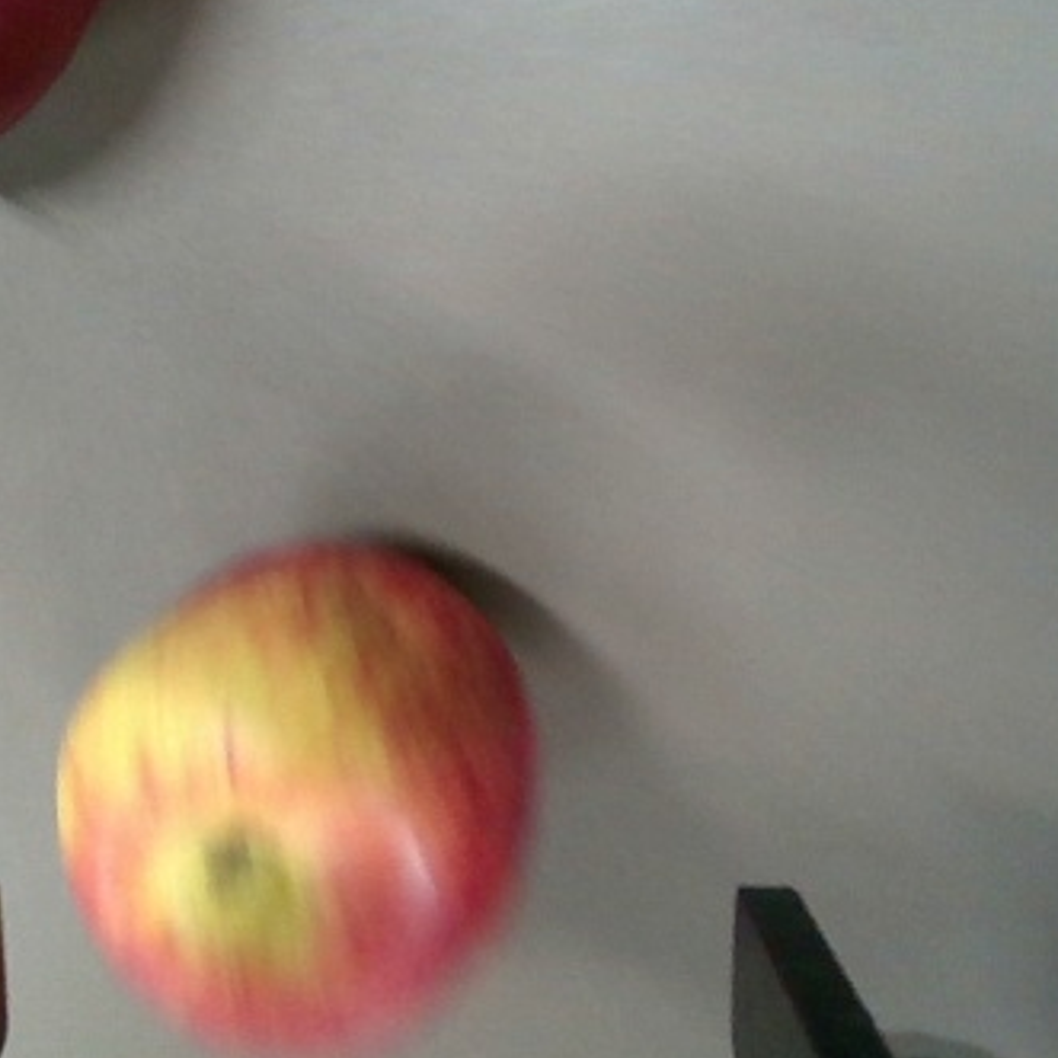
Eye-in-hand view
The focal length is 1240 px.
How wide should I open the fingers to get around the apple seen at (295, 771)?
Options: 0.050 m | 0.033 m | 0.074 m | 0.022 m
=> 0.074 m
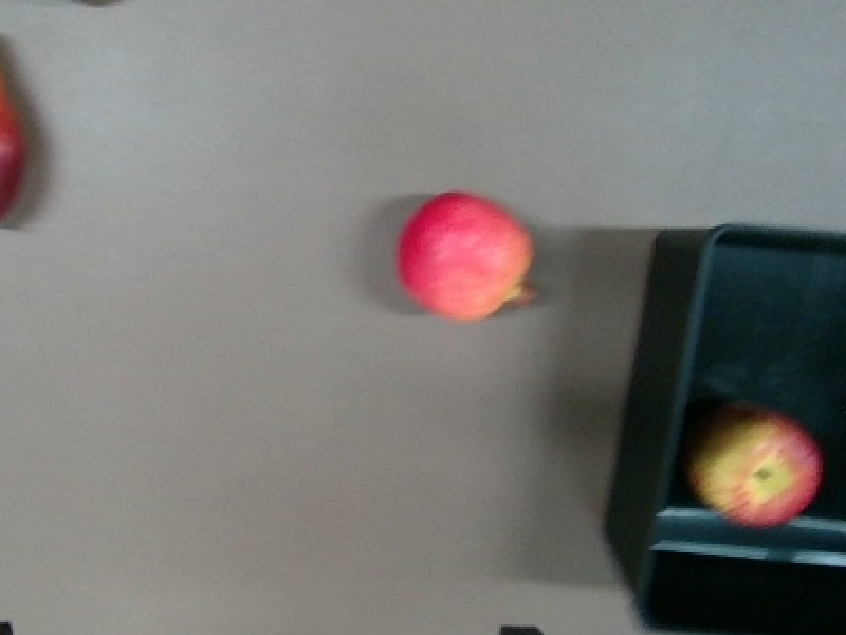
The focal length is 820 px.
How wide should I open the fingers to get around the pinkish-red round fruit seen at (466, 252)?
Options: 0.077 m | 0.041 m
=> 0.077 m
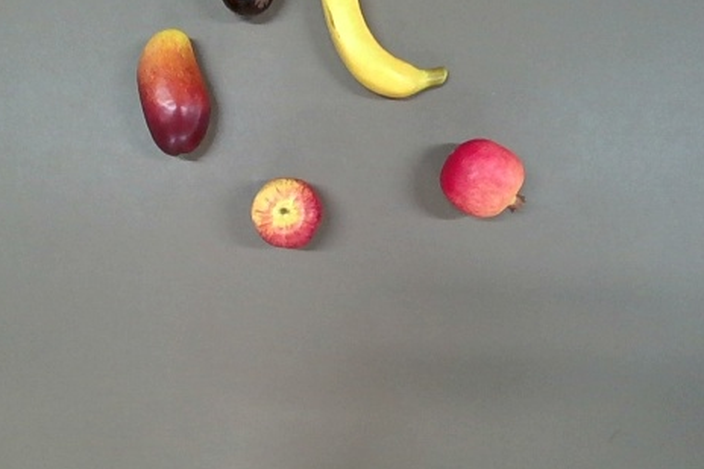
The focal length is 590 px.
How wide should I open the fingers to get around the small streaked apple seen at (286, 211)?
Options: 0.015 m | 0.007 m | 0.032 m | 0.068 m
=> 0.068 m
